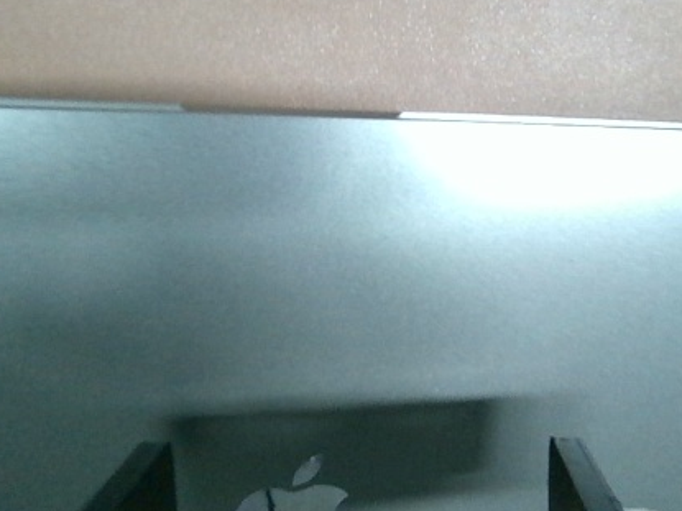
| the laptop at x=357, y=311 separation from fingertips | 3.6 centimeters. |
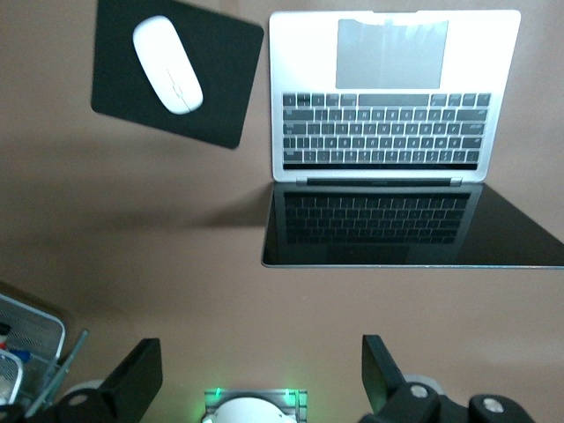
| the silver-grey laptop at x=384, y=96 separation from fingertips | 37.8 centimeters. |
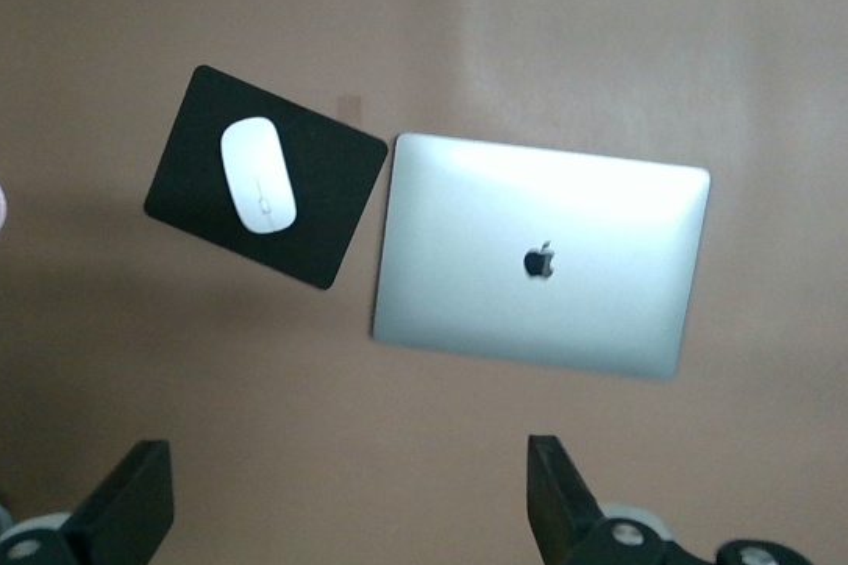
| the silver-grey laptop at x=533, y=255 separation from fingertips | 44.9 centimeters. |
